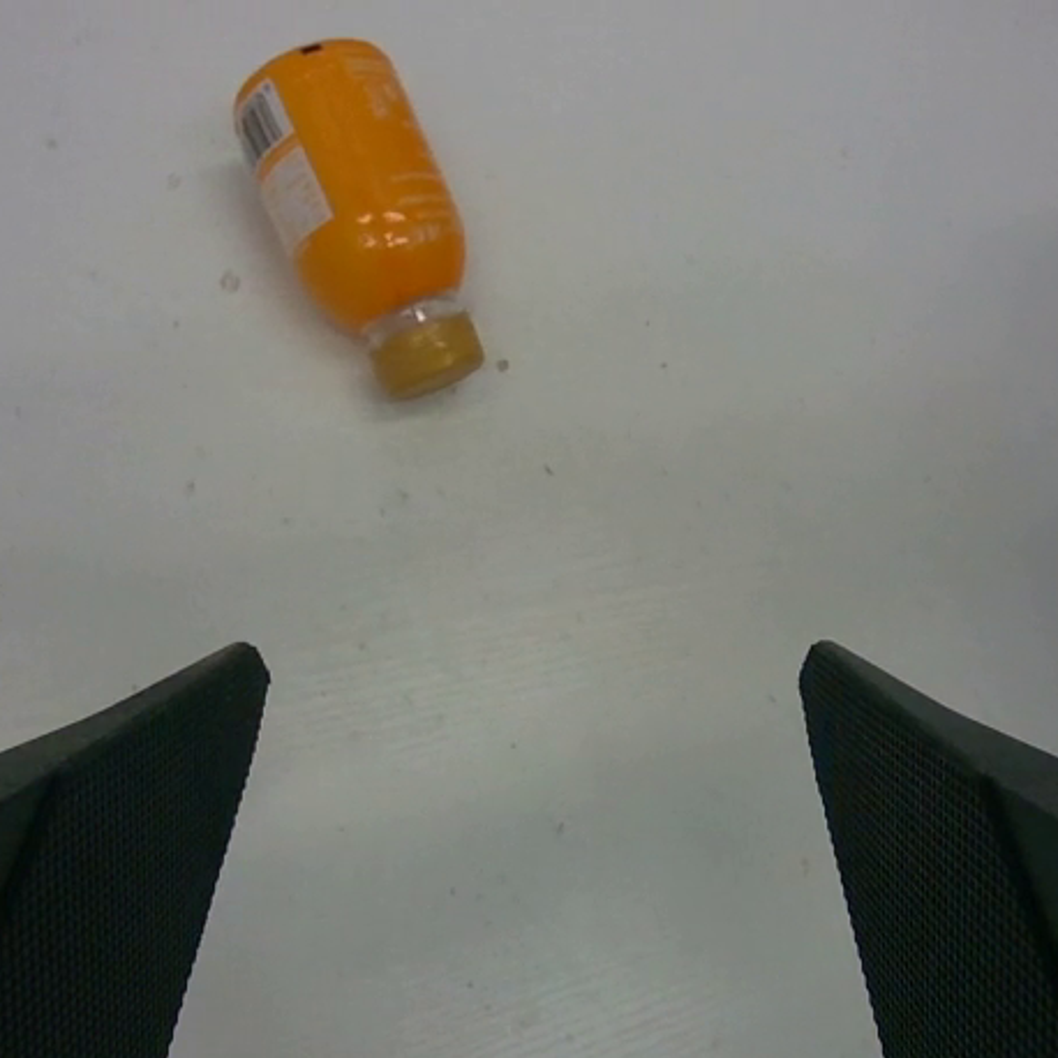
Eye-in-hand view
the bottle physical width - 60 mm.
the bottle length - 121 mm.
